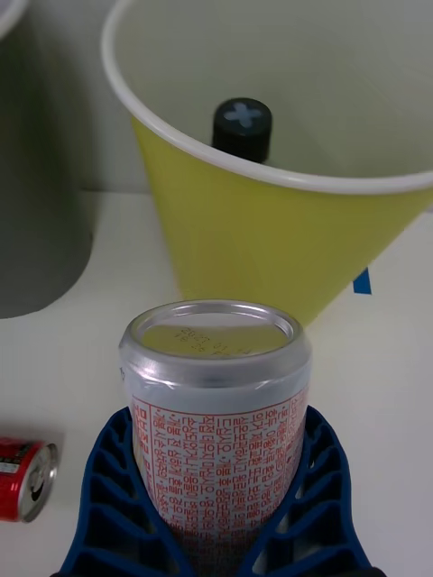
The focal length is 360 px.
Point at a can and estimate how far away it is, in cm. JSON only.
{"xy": [26, 475], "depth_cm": 23.8}
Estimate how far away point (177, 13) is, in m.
0.22
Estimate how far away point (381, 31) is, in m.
0.23
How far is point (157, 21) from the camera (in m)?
0.21
